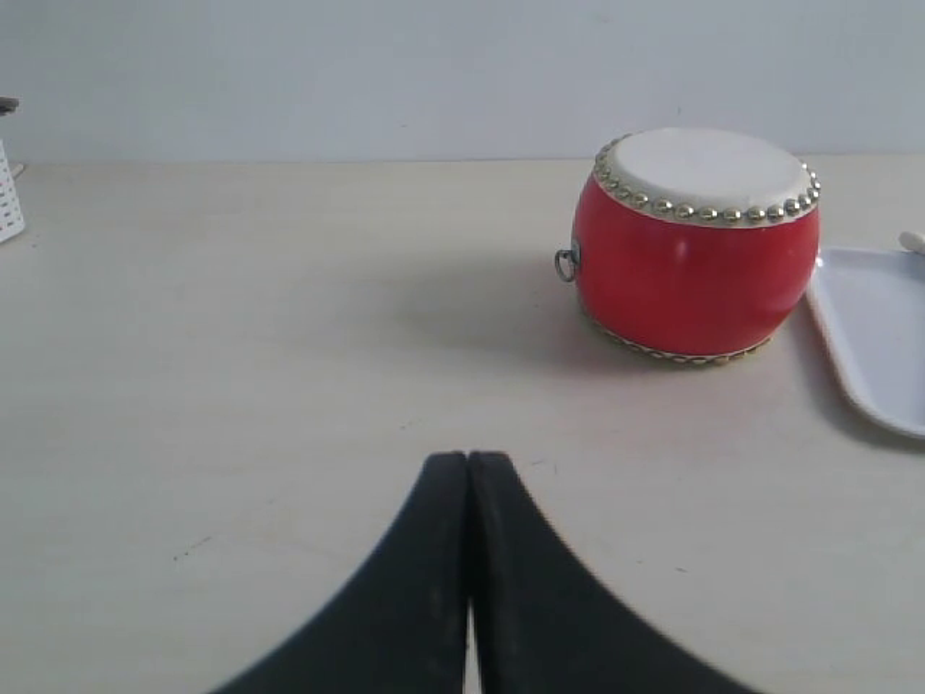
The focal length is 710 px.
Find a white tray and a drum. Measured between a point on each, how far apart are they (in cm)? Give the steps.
White tray: pixel (865, 295), depth ≈ 47.2 cm
Drum: pixel (688, 260), depth ≈ 37.4 cm
Difference in the image plane ≈ 14.7 cm
Depth difference = 47.2 - 37.4 = 9.8 cm
Straight-line distance = sqrt(difference in the image plane^2 + depth difference^2) = sqrt(14.7^2 + 9.8^2) = 17.7 cm
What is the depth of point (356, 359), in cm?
41.9
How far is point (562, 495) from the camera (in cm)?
33.8
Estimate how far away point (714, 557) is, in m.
0.311
